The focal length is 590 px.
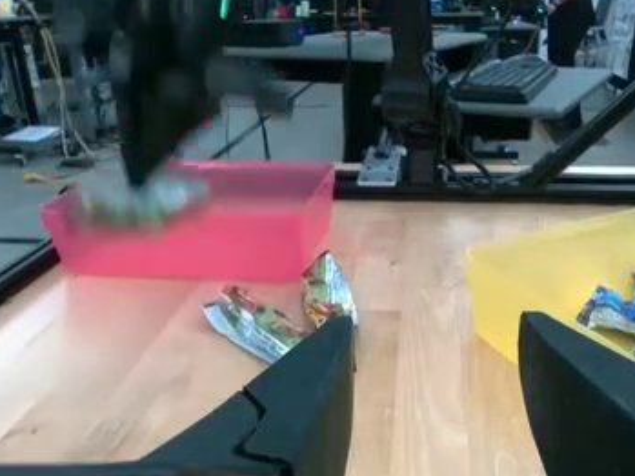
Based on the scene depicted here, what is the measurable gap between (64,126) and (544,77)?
3567mm

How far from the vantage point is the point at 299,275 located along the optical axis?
1.851 ft

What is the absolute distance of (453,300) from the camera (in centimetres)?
51.6

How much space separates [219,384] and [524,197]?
0.484 m

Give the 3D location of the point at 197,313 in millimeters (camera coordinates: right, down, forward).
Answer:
(-101, 65, 520)

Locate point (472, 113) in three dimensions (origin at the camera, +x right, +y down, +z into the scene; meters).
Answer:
(0.305, -0.245, 1.131)

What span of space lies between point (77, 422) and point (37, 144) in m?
4.040

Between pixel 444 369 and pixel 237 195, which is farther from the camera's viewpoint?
pixel 237 195

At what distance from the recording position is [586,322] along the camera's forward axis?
454mm

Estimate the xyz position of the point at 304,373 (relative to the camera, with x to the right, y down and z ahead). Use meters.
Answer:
(-0.001, 0.018, 0.080)

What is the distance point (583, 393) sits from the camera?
7.6cm

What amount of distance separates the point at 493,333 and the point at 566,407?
373mm

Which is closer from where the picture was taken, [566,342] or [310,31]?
[566,342]

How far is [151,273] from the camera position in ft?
1.928

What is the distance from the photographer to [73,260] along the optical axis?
1.953 feet

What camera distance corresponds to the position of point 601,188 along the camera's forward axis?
2.342ft

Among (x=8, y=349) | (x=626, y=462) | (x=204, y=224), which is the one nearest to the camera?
(x=626, y=462)

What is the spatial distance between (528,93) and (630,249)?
66.5cm

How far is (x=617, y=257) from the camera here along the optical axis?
1.692 feet

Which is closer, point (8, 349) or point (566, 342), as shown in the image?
point (566, 342)

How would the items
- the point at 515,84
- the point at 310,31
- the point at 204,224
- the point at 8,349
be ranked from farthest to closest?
the point at 310,31 > the point at 515,84 > the point at 204,224 > the point at 8,349

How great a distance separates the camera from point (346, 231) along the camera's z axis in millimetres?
686

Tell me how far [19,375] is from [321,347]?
0.427 m
